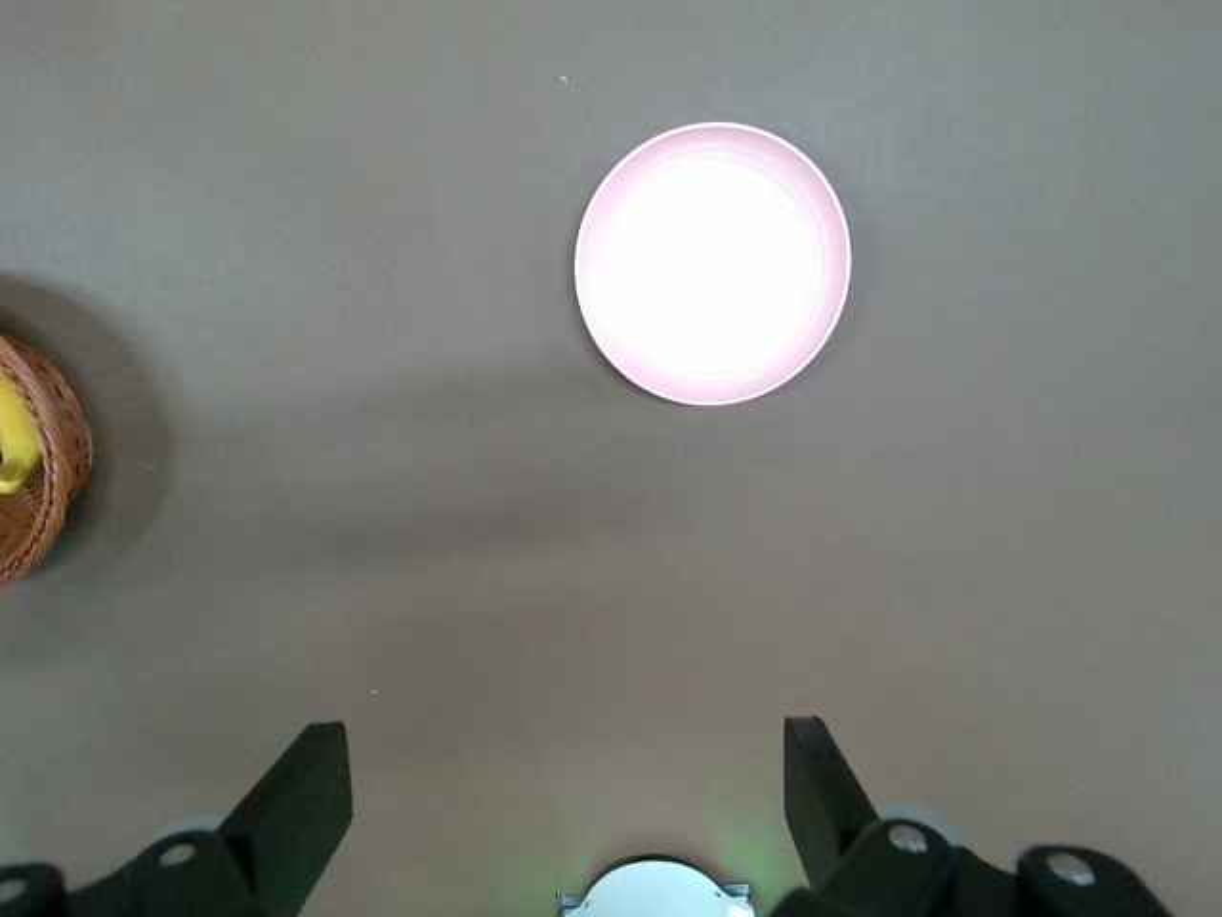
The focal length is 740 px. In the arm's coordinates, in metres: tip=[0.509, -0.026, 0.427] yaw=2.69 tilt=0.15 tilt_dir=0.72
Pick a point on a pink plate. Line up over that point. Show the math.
Pink plate: pixel (715, 256)
Spot straight below the gripper: (628, 398)
Offset right in the picture ≈ 0.063 m
Offset up in the picture ≈ 0.106 m
Picture right, in the arm's axes = (cos(yaw), sin(yaw)) = (cos(2.69), sin(2.69)) = (-0.900, 0.436)
Picture up, in the arm's axes = (-sin(yaw), cos(yaw)) = (-0.436, -0.900)
Move = offset right × picture right + offset up × picture up = 0.063 × (-0.900, 0.436) + 0.106 × (-0.436, -0.900) = (-0.103, -0.068) m
New position = tip + move = (0.509, -0.026) + (-0.103, -0.068) = (0.406, -0.094) m
Length of the move = √((-0.103)² + (-0.068)²) = 0.123 m
Lined up before the move (within 0.02 m)? 0.123 ≥ 0.02, so no
